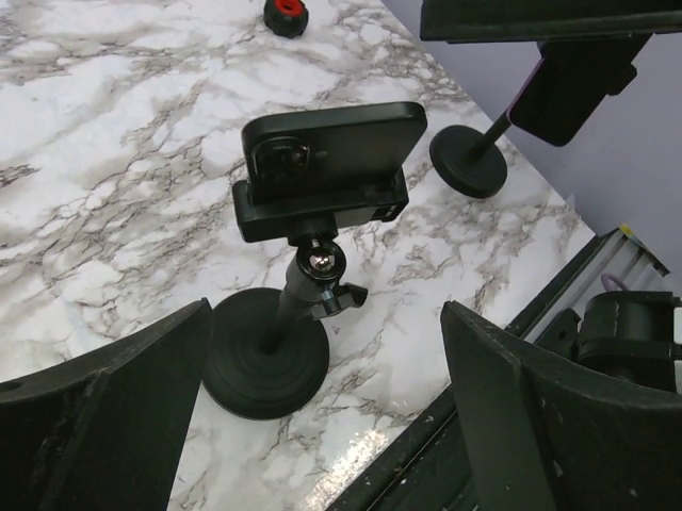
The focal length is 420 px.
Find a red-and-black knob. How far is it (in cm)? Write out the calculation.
Pixel: (282, 16)
Edge pixels: (264, 19), (307, 19)
Apparent size = 307 - 264 = 43 px
Physical size ~ 5.5 cm
Depth = focal length * physical size / apparent size = 420 * 5.5 / 43 = 53.7 cm
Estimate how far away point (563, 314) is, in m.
0.492
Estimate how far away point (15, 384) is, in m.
0.078
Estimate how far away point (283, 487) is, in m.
0.321
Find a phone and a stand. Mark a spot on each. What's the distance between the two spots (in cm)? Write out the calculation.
Phone: at (315, 151), depth ~ 16.3 cm
Stand: at (269, 359), depth ~ 34.2 cm
Difference in the image plane ~ 13.4 cm
Depth difference = 34.2 - 16.3 = 17.9 cm
Straight-line distance = sqrt(difference in the image plane**2 + depth difference**2) = sqrt(13.4**2 + 17.9**2) = 22.4 cm
